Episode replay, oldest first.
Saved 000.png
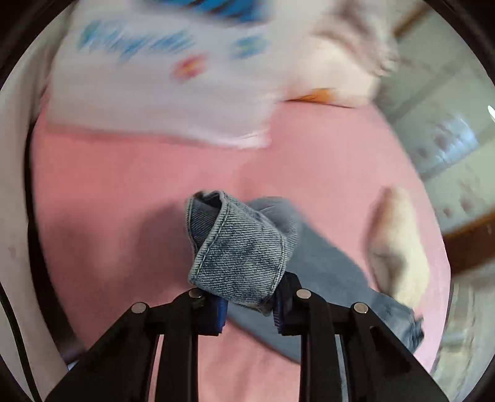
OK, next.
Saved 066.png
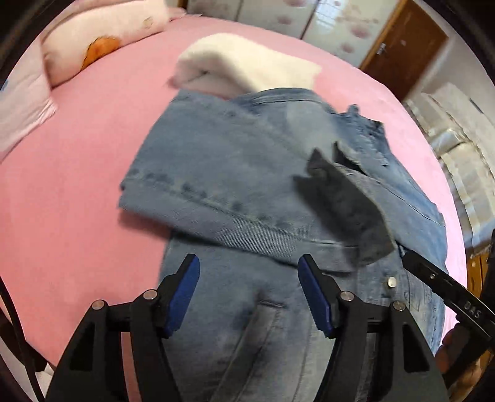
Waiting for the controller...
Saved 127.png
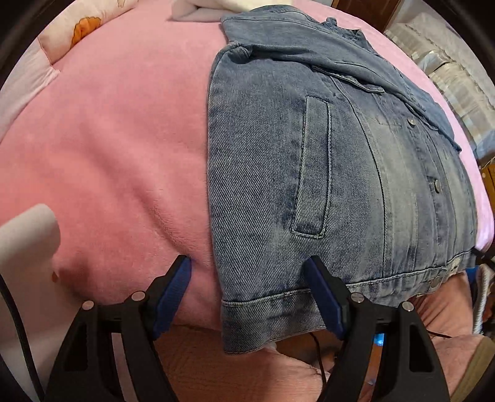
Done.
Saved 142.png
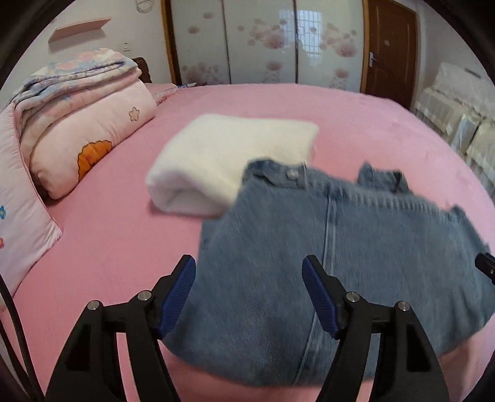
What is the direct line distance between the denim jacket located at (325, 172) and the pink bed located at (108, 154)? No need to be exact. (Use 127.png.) Somewhere around 165 millimeters.
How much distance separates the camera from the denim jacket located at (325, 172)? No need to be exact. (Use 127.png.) 125 millimeters, roughly.
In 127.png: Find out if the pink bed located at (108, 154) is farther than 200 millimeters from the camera no
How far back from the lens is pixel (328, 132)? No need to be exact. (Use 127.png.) Maybe 137 millimeters.
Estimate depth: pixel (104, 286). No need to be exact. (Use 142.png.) Depth: 201 millimeters.
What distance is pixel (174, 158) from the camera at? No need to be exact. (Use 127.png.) 122 millimeters.
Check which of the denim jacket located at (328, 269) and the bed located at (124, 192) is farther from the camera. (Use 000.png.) The denim jacket is deeper.
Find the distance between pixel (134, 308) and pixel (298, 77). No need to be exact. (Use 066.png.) About 398 millimeters.
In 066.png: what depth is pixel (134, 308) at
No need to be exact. Approximately 61 millimeters.
